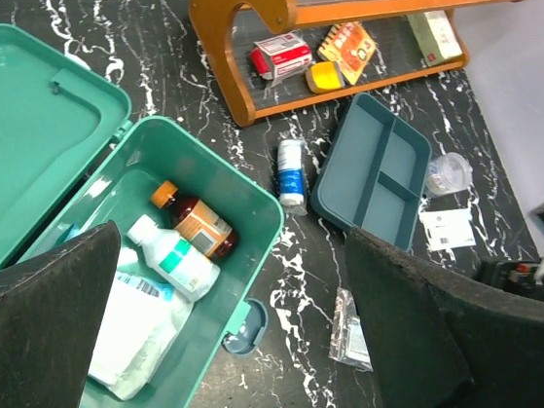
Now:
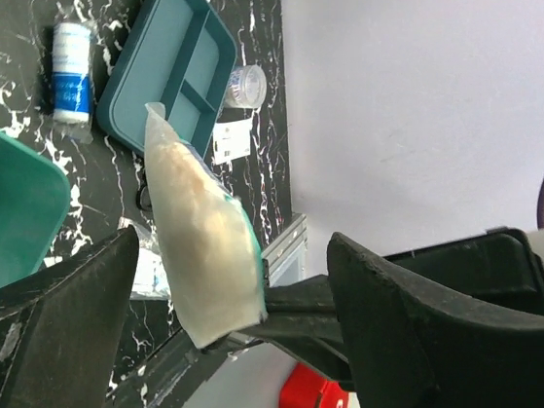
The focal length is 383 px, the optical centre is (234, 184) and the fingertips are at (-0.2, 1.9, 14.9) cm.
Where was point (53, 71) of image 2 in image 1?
[278, 171]
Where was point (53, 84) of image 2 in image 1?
[278, 180]
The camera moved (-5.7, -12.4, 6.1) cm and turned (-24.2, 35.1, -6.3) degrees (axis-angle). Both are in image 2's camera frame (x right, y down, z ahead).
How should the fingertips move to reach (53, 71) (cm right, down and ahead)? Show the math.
Same point in image 1: (278, 171)
Lens distortion: small
Corrected for the turn = (278, 171) rotated by (24.2, -35.1, 6.3) degrees = (24, -34)
Shift in y = -34 − 71 = -105 px
Pixels from centre = -34 − 184 = -218 px
Depth = (focal length × move down − pixels from centre × move ahead) ÷ shift = (383 × (-12.4) − (-218) × 6.1) ÷ (-105) = (-4749.2 − (-1329.8)) ÷ (-105) = -3419.4 ÷ (-105) = 32.6 cm
Right of the camera ≈ -15.6 cm
Down from the camera ≈ -9.7 cm
From the fingertips = (right, down, depth) − fingertips = (-15.6, -9.7, 32.6) − (-0.2, 1.9, 14.9) = (-15.4, -11.6, 17.7) cm
Between the fingers? no
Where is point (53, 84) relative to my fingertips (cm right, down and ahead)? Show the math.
Same point in image 1: (278, 180)
Lens distortion: small
Corrected for the turn = (278, 180) rotated by (24.2, -35.1, 6.3) degrees = (24, -21)
Shift in y = -21 − 84 = -105 px
Pixels from centre = -21 − 184 = -205 px
Depth = (focal length × move down − pixels from centre × move ahead) ÷ shift = (383 × (-12.4) − (-205) × 6.1) ÷ (-105) = (-4749.2 − (-1250.5)) ÷ (-105) = -3498.7 ÷ (-105) = 33.3 cm
Right of the camera ≈ -15.9 cm
Down from the camera ≈ -8.8 cm
From the fingertips = (right, down, depth) − fingertips = (-15.9, -8.8, 33.3) − (-0.2, 1.9, 14.9) = (-15.7, -10.7, 18.4) cm
Between the fingers? no
